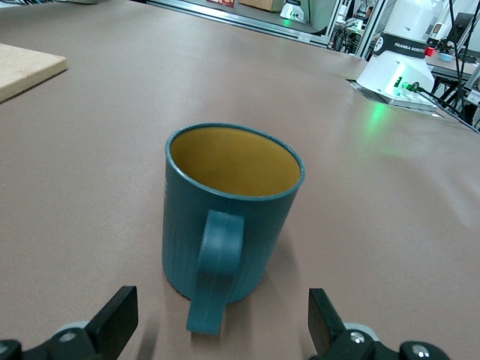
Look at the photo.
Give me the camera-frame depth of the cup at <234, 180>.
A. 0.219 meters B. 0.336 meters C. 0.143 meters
A
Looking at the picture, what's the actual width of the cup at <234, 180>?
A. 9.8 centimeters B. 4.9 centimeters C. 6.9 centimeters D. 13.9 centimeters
C
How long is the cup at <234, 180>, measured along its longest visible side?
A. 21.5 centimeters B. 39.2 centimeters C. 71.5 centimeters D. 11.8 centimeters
D
